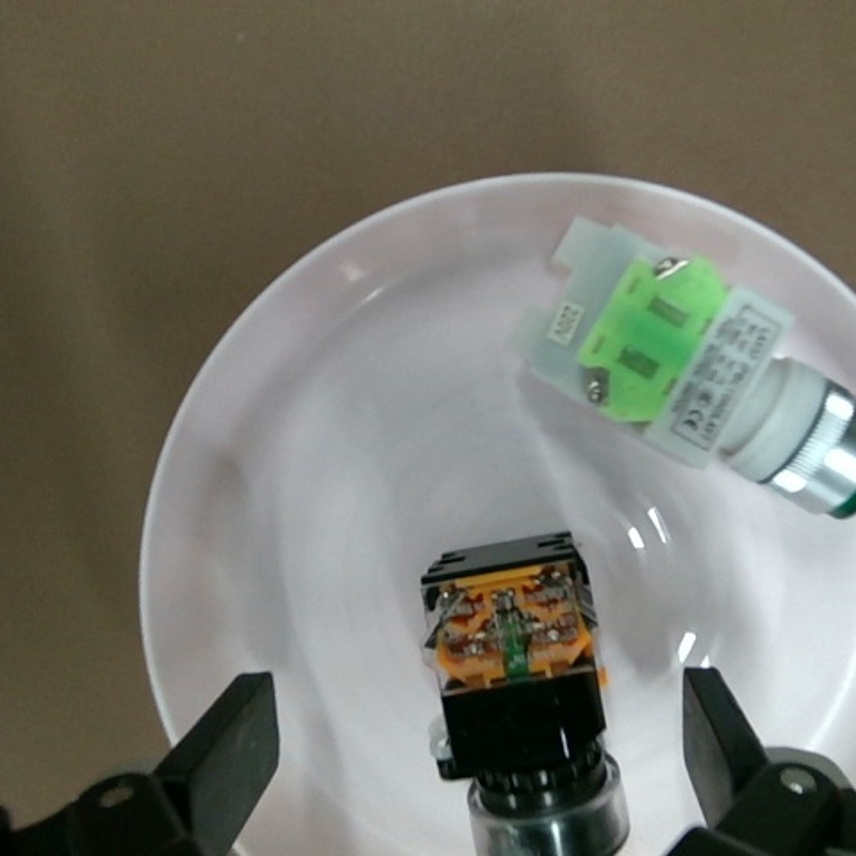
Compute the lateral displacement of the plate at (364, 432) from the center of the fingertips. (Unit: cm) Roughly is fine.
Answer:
It comes to 3 cm left.
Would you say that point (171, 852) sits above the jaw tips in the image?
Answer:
No.
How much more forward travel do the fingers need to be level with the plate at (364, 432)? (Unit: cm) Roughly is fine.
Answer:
1 cm or so.
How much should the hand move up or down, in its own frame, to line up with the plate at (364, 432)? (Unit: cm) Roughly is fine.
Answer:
Target offset 6 cm up.
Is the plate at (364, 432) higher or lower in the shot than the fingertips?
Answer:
In the shot, the plate at (364, 432) appears higher than the fingertips.
